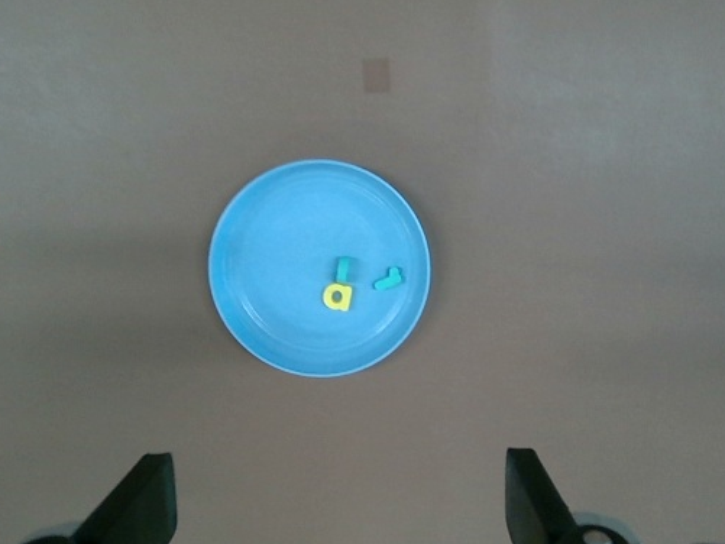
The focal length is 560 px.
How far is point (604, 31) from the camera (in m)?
0.497
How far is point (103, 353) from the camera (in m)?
0.533
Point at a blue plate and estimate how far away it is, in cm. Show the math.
Location: (311, 213)
Opposite edges: (209, 267), (430, 267)
Span in pixels = 430 - 209 = 221 px
Real span ≈ 19.8 cm
Depth = focal length * real span / span in pixels = 560 * 19.8 / 221 = 50.2 cm
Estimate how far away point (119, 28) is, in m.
0.486
